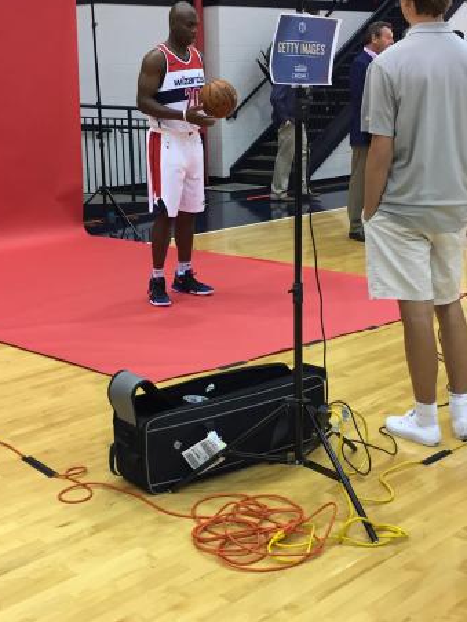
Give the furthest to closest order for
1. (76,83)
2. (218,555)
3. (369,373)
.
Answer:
1. (76,83)
2. (369,373)
3. (218,555)

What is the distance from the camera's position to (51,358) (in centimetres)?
450

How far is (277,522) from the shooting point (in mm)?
2831

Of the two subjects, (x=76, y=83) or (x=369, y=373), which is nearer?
(x=369, y=373)

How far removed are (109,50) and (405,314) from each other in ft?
27.0

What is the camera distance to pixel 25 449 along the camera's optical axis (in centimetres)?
343

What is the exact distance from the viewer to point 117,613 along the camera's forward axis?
2379mm

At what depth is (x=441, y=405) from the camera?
382 cm

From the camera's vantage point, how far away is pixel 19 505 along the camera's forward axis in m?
2.98

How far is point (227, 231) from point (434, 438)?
484 cm

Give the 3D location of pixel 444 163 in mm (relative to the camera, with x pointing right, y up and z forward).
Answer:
(677, 476, 3037)

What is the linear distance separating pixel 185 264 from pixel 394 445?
2434mm

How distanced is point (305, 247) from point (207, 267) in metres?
1.16

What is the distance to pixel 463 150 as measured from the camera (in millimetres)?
3066

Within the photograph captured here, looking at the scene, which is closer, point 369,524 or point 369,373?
point 369,524

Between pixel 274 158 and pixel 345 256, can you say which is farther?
pixel 274 158

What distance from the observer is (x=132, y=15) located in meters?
10.7

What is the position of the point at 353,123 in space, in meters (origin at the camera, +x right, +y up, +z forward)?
(0.88, 1.38, 6.90)

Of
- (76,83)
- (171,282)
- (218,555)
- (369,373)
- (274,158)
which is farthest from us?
(274,158)

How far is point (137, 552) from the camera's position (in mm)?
2686

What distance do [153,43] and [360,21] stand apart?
3853 millimetres

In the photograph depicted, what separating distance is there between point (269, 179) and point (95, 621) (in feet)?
30.5

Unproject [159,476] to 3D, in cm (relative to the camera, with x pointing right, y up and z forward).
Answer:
(-24, -54, 304)
